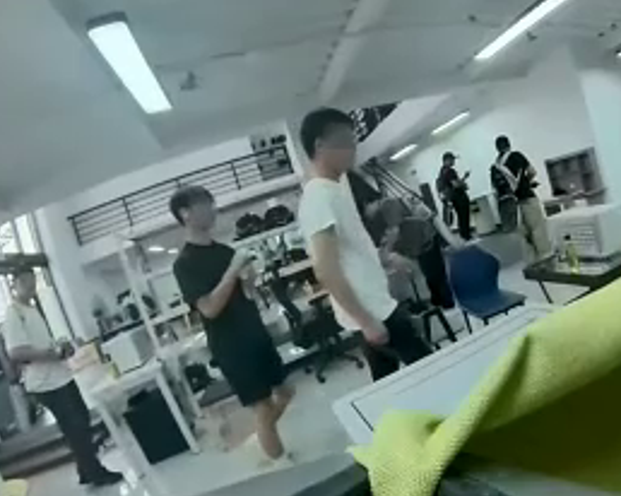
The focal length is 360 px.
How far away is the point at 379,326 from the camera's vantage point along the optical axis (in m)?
1.64

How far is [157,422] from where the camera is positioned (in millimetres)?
3231

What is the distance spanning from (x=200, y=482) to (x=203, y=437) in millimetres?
822

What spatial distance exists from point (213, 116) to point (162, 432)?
12.337ft

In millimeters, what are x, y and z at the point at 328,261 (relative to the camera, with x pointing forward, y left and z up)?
(1640, -78, -58)

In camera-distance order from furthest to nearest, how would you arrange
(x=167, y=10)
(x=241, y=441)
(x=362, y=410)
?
(x=241, y=441), (x=167, y=10), (x=362, y=410)

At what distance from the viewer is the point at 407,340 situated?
1.74 meters

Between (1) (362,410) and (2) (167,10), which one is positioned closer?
(1) (362,410)

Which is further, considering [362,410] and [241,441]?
[241,441]

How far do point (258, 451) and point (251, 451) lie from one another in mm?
70

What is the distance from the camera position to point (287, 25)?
317.7cm

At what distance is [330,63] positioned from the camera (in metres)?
4.21

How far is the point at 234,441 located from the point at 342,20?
13.380 feet

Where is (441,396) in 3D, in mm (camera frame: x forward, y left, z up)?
(945, -364, -427)

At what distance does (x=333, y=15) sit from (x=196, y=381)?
4.25 metres

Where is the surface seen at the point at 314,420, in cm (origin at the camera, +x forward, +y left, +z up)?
(296.5, 1.0, -147.0)

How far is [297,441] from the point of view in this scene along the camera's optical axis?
2.71 meters

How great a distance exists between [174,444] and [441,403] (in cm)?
319.9

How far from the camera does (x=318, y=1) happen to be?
2898 mm

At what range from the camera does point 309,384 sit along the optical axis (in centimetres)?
378.4

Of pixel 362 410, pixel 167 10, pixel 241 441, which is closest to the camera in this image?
pixel 362 410

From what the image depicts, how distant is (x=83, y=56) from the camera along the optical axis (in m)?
2.58
